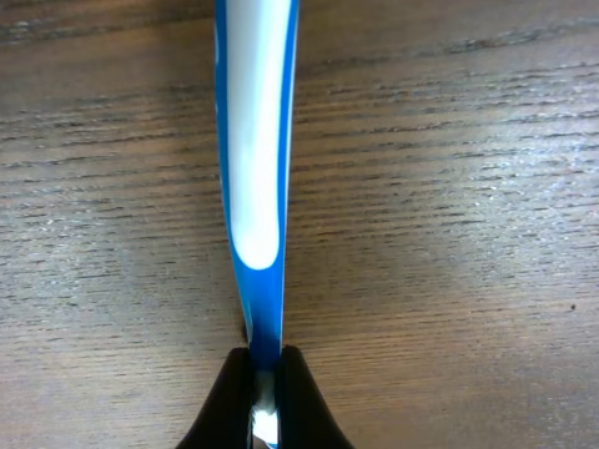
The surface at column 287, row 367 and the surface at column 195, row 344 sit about 27 millimeters from each other.
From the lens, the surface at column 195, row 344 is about 95 millimeters away.
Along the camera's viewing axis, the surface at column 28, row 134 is 58 millimeters out.
